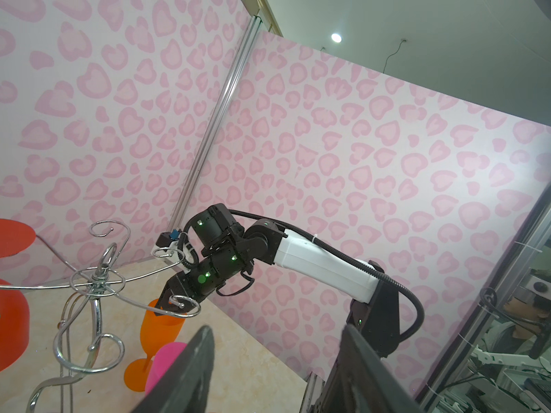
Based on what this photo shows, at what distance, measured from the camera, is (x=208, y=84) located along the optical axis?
0.820 meters

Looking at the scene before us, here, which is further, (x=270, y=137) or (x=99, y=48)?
(x=270, y=137)

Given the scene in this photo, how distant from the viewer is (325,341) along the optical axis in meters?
0.789

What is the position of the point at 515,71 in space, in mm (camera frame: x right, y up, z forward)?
(1924, 1012, 1857)

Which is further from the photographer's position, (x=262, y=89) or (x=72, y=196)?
(x=262, y=89)

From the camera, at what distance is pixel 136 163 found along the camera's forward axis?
0.717 meters

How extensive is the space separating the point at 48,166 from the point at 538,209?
1.205 metres

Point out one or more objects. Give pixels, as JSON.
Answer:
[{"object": "chrome wine glass rack", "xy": [96, 282]}, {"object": "upright orange glass", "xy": [160, 329]}]

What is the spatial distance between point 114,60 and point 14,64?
181 mm

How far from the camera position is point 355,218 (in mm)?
767

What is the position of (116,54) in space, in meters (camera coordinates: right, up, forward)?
(-0.380, 0.341, 0.554)

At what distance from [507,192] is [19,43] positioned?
114.2cm

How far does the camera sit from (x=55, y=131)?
0.516m

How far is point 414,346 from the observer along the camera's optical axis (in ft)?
2.293

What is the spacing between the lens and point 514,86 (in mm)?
1980

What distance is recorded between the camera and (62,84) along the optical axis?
493 mm

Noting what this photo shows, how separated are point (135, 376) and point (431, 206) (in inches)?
34.44

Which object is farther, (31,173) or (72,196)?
(72,196)
